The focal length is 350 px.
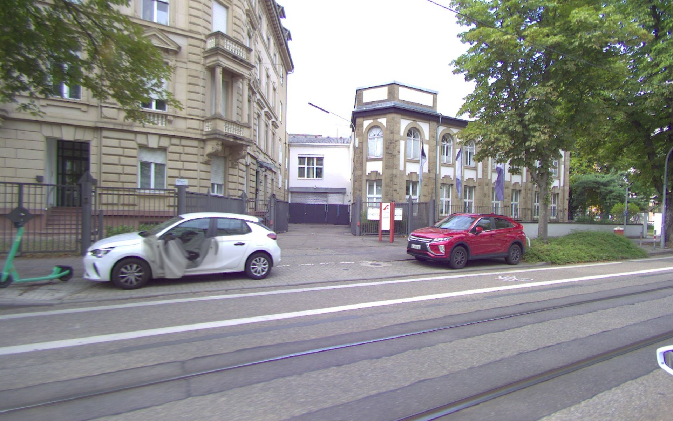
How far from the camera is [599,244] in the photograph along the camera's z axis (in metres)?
14.6

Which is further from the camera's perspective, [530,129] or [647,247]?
[647,247]

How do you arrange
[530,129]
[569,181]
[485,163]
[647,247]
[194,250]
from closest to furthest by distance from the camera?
[194,250] < [530,129] < [647,247] < [485,163] < [569,181]

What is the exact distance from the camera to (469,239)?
10702mm

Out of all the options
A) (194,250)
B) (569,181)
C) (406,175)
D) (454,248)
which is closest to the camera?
(194,250)

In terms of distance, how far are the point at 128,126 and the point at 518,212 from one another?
28378 millimetres

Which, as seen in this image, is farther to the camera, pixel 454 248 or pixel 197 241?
pixel 454 248

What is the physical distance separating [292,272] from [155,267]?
3.07 metres

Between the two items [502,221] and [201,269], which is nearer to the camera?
[201,269]

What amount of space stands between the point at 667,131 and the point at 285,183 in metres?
31.5

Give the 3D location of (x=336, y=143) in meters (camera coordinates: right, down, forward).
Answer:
(-0.29, -7.62, 39.51)

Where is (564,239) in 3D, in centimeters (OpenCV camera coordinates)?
(921, 106, 1411)

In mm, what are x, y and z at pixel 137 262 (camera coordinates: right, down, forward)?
(-3932, 923, 6732)

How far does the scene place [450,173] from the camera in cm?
2528

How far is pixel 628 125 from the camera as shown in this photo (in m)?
19.6

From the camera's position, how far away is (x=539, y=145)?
13701 millimetres

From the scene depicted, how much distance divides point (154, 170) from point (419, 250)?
13.1m

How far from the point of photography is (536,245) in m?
13.0

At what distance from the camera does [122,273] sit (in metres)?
6.63

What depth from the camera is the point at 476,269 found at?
9.98 metres

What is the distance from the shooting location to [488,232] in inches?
440

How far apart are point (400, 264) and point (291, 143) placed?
3162 centimetres

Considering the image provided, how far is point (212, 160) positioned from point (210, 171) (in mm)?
546
